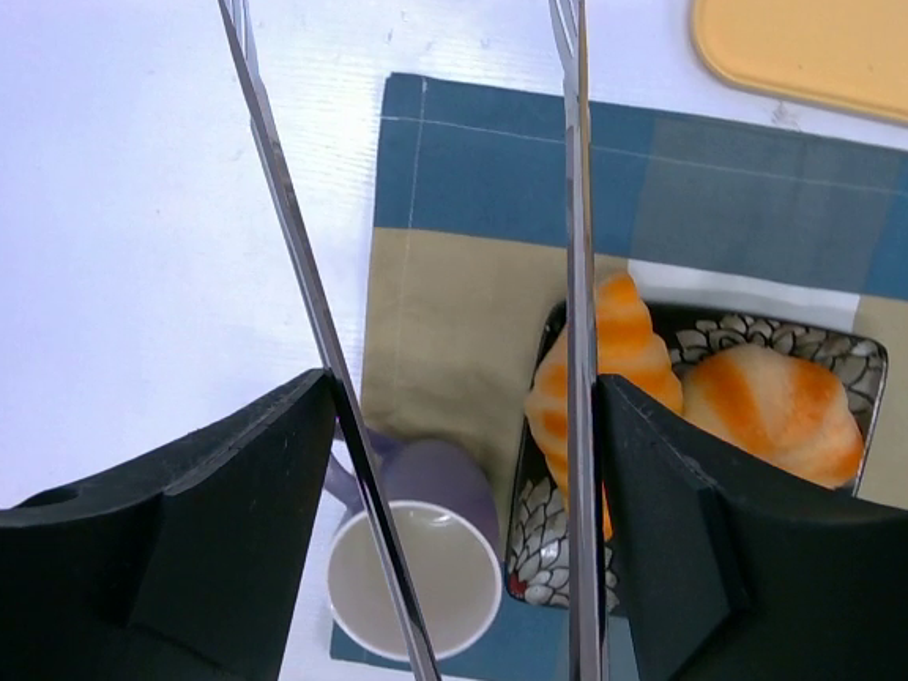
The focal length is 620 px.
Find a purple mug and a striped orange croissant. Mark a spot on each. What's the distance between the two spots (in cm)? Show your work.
Purple mug: at (437, 491), depth: about 28.8 cm
Striped orange croissant: at (773, 404), depth: about 30.7 cm
Offset in the image plane: about 17.1 cm
Depth offset = 30.7 - 28.8 = 1.9 cm
Straight-line distance = sqrt(offset in the image plane^2 + depth offset^2) = sqrt(17.1^2 + 1.9^2) = 17.2 cm
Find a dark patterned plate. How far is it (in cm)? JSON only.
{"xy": [695, 333], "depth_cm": 34.1}
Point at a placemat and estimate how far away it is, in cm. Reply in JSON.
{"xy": [755, 219], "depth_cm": 34.0}
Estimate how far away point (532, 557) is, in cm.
36.7
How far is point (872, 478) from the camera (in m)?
0.371
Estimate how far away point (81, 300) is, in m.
0.356
